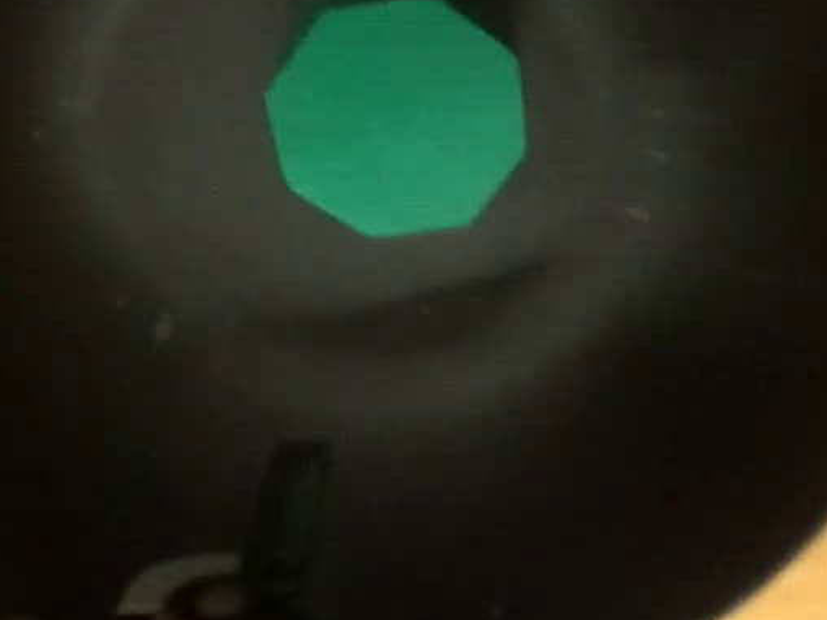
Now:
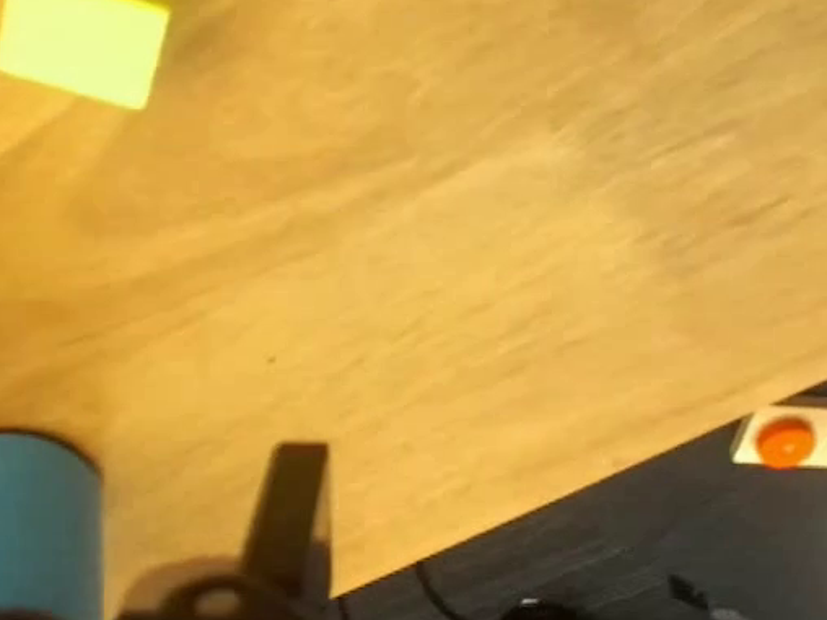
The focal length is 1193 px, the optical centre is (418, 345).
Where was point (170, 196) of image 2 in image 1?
out of view
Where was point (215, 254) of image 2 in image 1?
out of view
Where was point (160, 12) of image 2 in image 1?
out of view
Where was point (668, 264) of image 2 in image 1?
out of view
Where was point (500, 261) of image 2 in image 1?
out of view
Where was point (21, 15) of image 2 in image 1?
out of view
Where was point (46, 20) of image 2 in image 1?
out of view
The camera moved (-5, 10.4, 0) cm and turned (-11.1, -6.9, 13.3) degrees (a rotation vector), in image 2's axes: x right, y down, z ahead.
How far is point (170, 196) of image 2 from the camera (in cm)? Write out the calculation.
Match in image 1: out of view, so can't triangulate
Depth by eye ~ 34.2 cm
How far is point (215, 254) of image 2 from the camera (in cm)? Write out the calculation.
Match in image 1: out of view, so can't triangulate
Depth by eye ~ 35.7 cm
